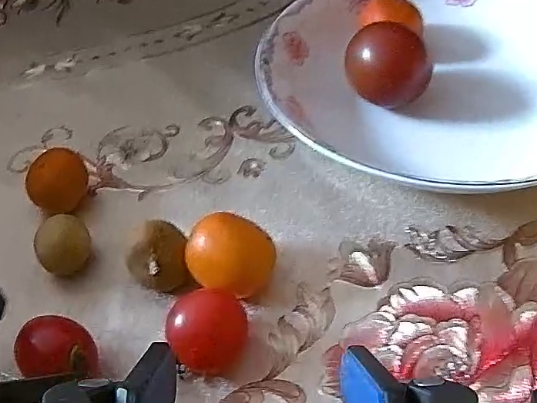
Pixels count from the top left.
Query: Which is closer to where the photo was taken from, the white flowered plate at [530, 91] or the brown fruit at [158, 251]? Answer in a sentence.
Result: Of the white flowered plate at [530, 91] and the brown fruit at [158, 251], the camera is closer to the brown fruit.
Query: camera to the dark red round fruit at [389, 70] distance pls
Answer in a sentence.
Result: From the viewpoint of this photo, the dark red round fruit at [389, 70] is 9.8 inches away.
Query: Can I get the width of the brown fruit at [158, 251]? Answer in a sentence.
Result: A gripper closing on the brown fruit at [158, 251] needs an opening of about 0.9 inches.
